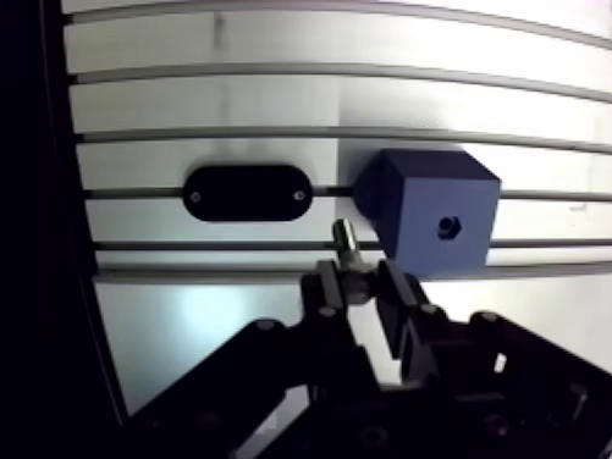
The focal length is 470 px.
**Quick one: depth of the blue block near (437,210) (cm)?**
~31.9 cm

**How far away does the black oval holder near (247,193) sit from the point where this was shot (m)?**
~0.362 m

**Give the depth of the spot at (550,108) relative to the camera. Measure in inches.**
~14.2 in

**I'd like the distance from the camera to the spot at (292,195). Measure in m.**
~0.369 m

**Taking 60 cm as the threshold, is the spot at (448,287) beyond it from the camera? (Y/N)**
N

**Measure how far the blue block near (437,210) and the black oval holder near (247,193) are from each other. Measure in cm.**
~14.5 cm

